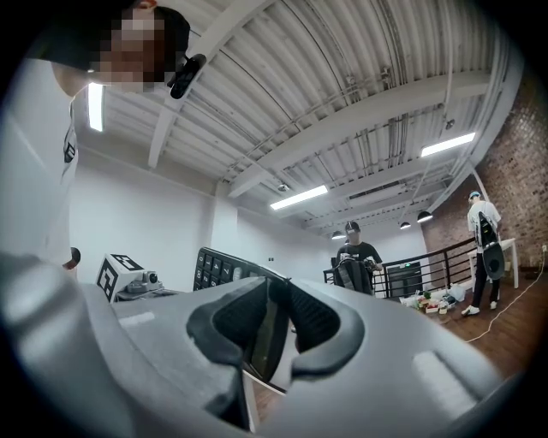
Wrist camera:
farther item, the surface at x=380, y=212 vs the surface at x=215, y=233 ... surface at x=380, y=212
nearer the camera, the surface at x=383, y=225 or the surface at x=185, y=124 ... surface at x=185, y=124
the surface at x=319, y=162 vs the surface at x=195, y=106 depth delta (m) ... 1.11
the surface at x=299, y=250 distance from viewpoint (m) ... 4.61
